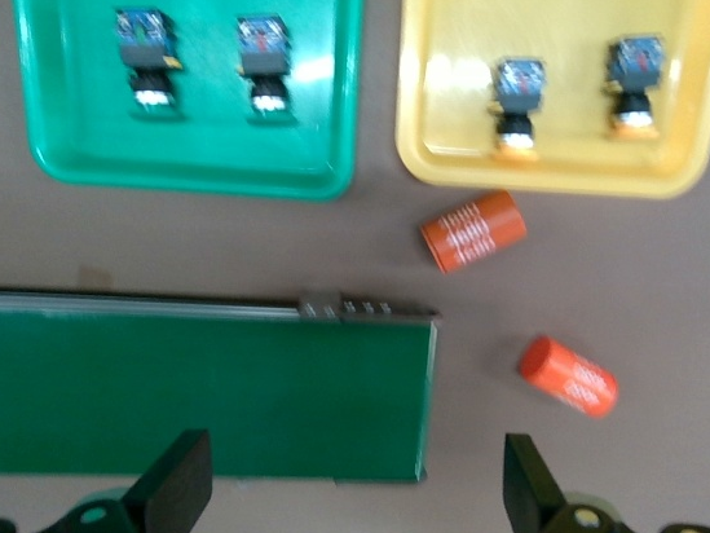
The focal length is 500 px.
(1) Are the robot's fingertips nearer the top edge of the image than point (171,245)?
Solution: No.
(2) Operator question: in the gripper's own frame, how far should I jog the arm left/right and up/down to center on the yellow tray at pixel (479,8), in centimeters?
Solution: Right by 8.2 cm, up by 23.7 cm.
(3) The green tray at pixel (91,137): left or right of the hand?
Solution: Left.
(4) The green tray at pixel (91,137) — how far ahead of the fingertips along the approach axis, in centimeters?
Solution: 26.8 cm.
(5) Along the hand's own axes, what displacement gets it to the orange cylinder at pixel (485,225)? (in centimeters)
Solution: Right by 9.0 cm, up by 6.1 cm, forward by 26.7 cm.
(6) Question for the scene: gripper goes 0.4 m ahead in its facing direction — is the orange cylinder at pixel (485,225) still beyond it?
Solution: No.
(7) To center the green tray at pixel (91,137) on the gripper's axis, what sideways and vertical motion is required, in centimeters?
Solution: Left by 23.9 cm, up by 13.4 cm.
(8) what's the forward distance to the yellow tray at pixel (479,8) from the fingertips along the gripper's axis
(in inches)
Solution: 10.6 in.
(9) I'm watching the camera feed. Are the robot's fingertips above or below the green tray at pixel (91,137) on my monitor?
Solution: Below.
